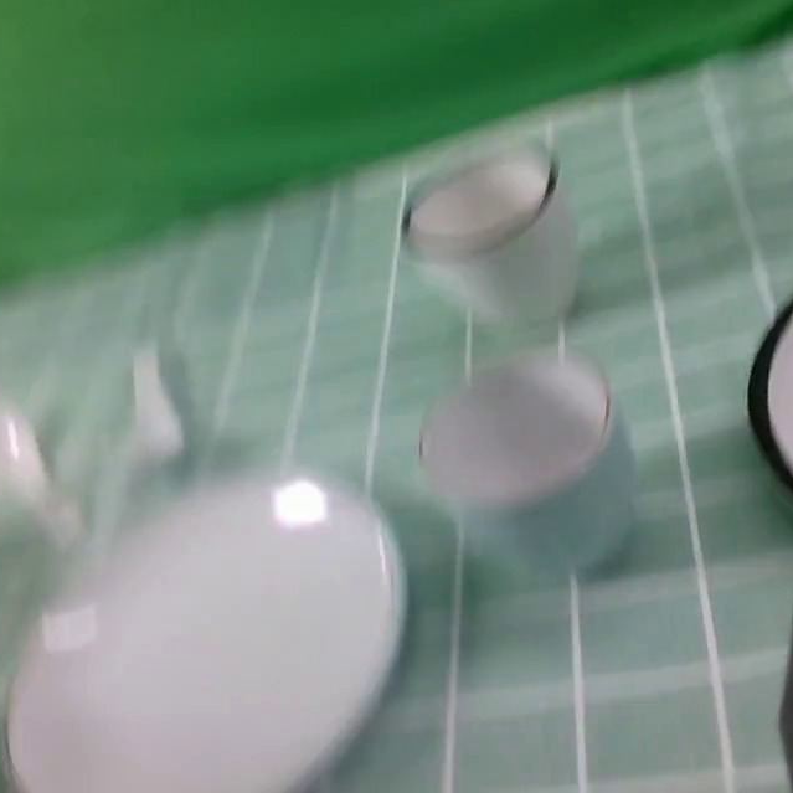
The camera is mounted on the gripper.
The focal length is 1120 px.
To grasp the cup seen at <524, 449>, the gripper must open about 7 cm.
